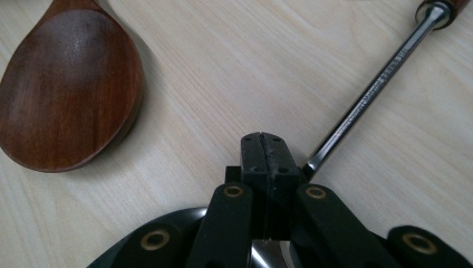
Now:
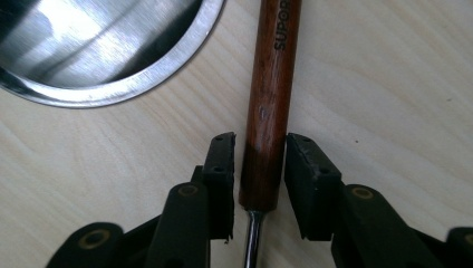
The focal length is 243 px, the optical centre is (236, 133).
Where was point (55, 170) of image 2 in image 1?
[327, 39]
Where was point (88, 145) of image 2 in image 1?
[358, 22]
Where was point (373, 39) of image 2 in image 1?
out of view
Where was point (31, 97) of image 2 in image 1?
out of view
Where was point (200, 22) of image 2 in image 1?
out of view
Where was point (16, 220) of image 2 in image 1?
[289, 77]
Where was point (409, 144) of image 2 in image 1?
out of view
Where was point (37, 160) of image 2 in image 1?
[310, 31]
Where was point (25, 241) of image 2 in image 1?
[297, 96]
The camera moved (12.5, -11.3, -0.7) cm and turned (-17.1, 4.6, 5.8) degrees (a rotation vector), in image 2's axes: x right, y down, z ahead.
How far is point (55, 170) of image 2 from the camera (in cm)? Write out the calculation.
Same point in image 1: (327, 39)
Lens distortion: small
Corrected for the turn = (327, 39) rotated by (17.1, -4.6, -5.8) degrees = (305, -64)
Parallax in x = 305 - 55 = 250 px
Pixels from centre = 305 - 236 = 69 px
Depth = (focal length · move right - pixels from centre · move ahead) / parallax = (243 · 12.5 - 69 · (-0.7)) / 250 = (3037.5 - (-48.3)) / 250 = 3085.8 / 250 = 12.3 cm
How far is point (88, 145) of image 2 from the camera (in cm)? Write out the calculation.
Same point in image 1: (358, 22)
Lens distortion: small
Corrected for the turn = (358, 22) rotated by (17.1, -4.6, -5.8) degrees = (340, -90)
Parallax in x = 340 - 88 = 252 px
Pixels from centre = 340 - 236 = 104 px
Depth = (focal length · move right - pixels from centre · move ahead) / parallax = (243 · 12.5 - 104 · (-0.7)) / 252 = (3037.5 - (-72.8)) / 252 = 3110.3 / 252 = 12.3 cm
